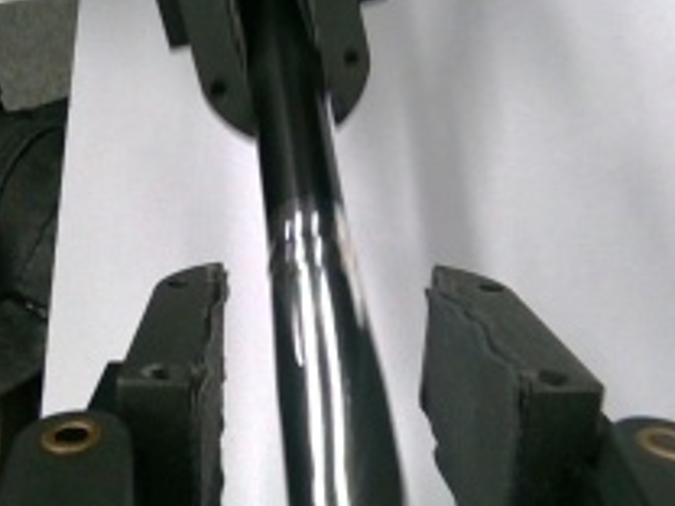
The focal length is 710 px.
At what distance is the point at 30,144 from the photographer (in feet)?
0.970

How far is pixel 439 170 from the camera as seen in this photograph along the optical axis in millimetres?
198

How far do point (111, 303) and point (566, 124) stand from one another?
0.439 feet

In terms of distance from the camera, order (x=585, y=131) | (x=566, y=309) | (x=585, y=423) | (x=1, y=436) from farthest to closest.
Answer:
(x=1, y=436)
(x=585, y=131)
(x=566, y=309)
(x=585, y=423)

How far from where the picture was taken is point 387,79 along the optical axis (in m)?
0.213

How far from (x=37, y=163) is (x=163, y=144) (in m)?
0.112

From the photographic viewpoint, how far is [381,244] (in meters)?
0.190

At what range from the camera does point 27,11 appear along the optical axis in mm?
1033

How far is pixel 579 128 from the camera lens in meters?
0.201

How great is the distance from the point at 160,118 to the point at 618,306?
0.138m

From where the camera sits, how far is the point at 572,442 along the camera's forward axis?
71 mm

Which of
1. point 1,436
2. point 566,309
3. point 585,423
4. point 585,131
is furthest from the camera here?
point 1,436

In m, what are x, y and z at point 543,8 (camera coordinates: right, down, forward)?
(0.060, -0.073, 0.219)

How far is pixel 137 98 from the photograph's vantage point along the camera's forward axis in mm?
218

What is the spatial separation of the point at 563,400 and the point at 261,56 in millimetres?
95

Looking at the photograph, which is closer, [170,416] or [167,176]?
[170,416]

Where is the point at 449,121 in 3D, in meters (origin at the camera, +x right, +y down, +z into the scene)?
(0.031, -0.037, 0.205)

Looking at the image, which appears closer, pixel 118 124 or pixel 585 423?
pixel 585 423

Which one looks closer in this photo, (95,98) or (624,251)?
(624,251)

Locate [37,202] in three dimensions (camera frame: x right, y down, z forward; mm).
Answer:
(-126, -21, 283)

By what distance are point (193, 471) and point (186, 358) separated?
1.2cm

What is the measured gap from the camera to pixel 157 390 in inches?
2.83
